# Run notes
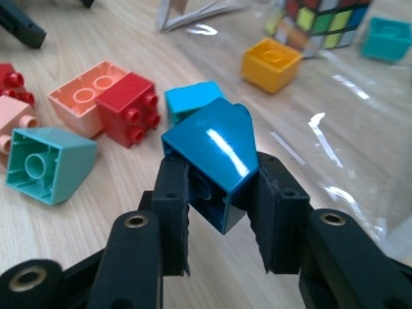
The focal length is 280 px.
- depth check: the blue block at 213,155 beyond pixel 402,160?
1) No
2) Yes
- 1
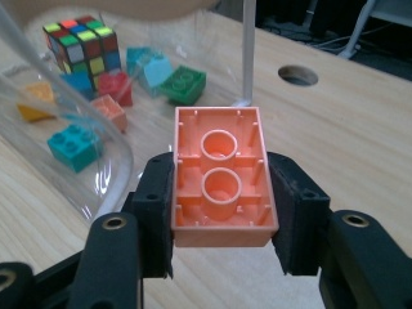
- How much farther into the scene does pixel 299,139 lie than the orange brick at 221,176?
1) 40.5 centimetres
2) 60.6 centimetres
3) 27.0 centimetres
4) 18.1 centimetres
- 4
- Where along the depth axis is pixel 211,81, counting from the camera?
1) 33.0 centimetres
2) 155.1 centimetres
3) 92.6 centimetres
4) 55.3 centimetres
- 1
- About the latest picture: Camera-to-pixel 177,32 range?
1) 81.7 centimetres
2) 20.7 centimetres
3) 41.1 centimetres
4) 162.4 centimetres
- 3
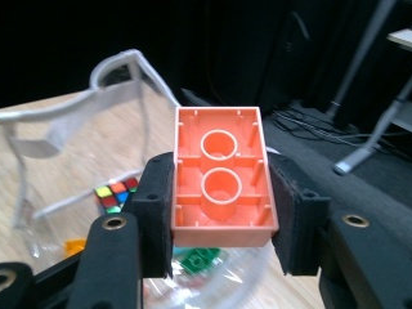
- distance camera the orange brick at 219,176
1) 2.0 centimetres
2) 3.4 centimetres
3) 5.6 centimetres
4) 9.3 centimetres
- 4
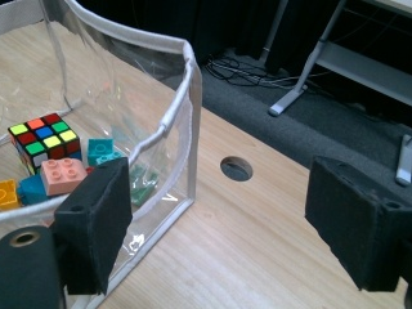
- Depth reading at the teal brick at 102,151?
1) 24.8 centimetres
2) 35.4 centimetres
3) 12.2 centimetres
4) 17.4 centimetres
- 2
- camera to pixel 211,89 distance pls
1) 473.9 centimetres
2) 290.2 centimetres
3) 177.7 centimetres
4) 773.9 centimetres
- 3
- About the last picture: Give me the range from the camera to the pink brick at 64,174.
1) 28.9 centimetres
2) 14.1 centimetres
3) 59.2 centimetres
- 1
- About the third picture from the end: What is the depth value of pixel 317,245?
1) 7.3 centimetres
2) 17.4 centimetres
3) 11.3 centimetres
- 1
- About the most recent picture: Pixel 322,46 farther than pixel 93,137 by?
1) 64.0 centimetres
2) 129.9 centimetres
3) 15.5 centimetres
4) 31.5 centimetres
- 2
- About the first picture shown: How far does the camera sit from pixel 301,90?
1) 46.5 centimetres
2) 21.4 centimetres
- 2
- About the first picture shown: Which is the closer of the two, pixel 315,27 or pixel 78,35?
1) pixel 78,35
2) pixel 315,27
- 2
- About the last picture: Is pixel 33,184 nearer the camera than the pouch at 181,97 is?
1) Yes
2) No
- 2
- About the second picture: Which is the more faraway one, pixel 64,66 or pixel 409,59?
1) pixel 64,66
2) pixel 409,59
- 2
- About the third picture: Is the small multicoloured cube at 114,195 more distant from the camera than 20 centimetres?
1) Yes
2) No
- 1
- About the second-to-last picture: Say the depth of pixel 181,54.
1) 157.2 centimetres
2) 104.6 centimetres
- 1
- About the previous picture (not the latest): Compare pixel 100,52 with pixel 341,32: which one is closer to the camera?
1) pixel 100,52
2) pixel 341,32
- 1
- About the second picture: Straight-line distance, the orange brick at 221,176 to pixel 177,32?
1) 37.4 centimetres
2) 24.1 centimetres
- 1
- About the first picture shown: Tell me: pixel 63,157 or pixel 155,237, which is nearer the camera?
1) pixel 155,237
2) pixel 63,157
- 1
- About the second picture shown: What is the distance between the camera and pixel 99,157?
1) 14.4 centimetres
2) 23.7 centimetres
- 2
